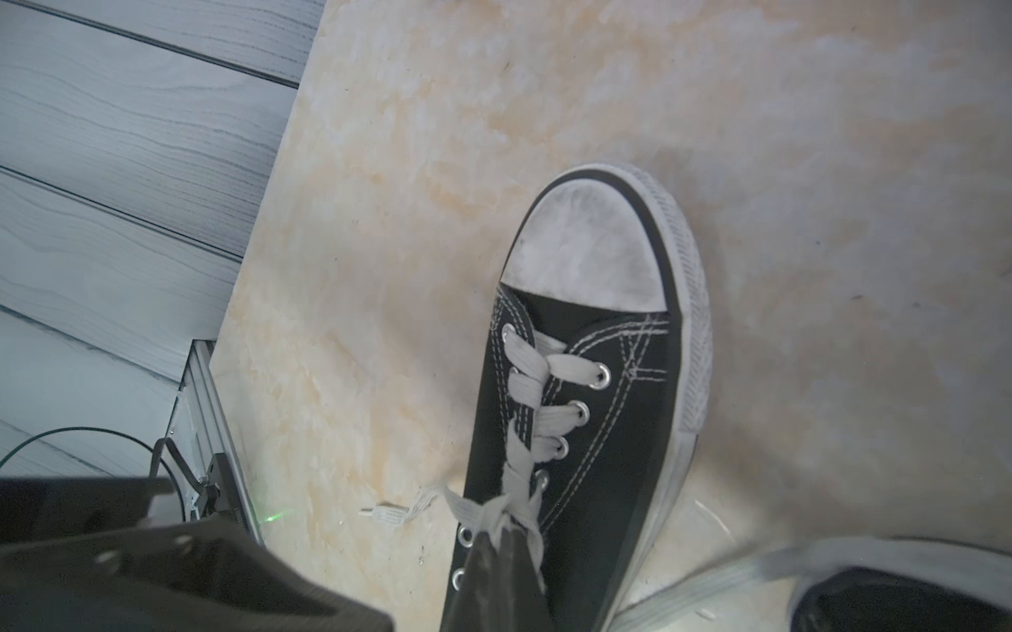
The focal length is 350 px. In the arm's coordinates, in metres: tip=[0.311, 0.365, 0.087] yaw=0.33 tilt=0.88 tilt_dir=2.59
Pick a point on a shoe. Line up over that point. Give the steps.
Shoe: pixel (599, 349)
Spot straight below the gripper: (564, 506)
Gap right in the image ≈ 0.015 m
Gap up in the image ≈ 0.050 m
Image right, in the arm's axes = (cos(yaw), sin(yaw)) = (cos(0.33), sin(0.33)) = (0.946, 0.324)
Image up, in the arm's axes = (-sin(yaw), cos(yaw)) = (-0.324, 0.946)
Move = gap right · image right + gap up · image up = 0.015 · (0.946, 0.324) + 0.050 · (-0.324, 0.946) = (-0.002, 0.052) m
New position = tip + move = (0.311, 0.365) + (-0.002, 0.052) = (0.309, 0.417) m
Distance to move = √((-0.002)² + 0.052²) = 0.052 m
Lined up before the move (within 0.02 m)? 0.052 ≥ 0.02, so no
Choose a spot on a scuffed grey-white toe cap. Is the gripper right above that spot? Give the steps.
Scuffed grey-white toe cap: pixel (581, 257)
Spot straight below the gripper: (564, 506)
Gap right in the image ≈ 0.012 m
Gap up in the image ≈ 0.081 m
Image right, in the arm's axes = (cos(yaw), sin(yaw)) = (cos(0.33), sin(0.33)) = (0.946, 0.324)
Image up, in the arm's axes = (-sin(yaw), cos(yaw)) = (-0.324, 0.946)
Move = gap right · image right + gap up · image up = 0.012 · (0.946, 0.324) + 0.081 · (-0.324, 0.946) = (-0.015, 0.081) m
New position = tip + move = (0.311, 0.365) + (-0.015, 0.081) = (0.296, 0.446) m
Distance to move = √((-0.015)² + 0.081²) = 0.082 m
Lined up (within 0.02 m)? 0.082 ≥ 0.02, so no
